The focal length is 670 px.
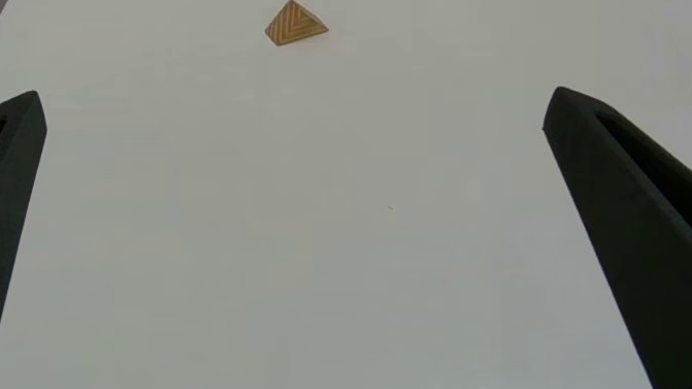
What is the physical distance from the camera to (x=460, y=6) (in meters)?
0.584

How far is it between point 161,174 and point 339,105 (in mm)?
139

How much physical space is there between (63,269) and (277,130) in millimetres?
171

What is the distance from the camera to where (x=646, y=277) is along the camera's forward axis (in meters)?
0.099

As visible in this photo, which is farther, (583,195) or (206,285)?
(206,285)

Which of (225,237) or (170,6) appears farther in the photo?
(170,6)

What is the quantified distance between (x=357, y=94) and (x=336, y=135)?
1.88 inches

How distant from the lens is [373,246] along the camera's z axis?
403 millimetres

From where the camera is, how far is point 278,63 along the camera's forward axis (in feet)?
1.679

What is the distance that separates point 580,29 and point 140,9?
37.0cm

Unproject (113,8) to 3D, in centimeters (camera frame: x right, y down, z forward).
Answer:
(-20.1, -16.1, 54.6)

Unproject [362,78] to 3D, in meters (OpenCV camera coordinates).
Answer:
(0.011, -0.088, 0.505)

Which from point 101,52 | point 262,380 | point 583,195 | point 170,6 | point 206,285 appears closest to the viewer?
point 583,195

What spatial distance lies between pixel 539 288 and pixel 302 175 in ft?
0.509

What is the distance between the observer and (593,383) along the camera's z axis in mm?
360

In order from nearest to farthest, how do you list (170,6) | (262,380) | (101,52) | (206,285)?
(262,380)
(206,285)
(101,52)
(170,6)

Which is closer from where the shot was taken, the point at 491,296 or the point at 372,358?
the point at 372,358

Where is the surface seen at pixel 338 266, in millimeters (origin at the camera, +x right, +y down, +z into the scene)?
(-6, 41, 391)

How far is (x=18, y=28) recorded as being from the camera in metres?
0.519

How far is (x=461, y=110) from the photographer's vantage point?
49.0 centimetres

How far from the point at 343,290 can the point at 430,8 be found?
0.984 feet

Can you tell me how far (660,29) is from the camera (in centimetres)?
57.8

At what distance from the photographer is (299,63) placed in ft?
1.685
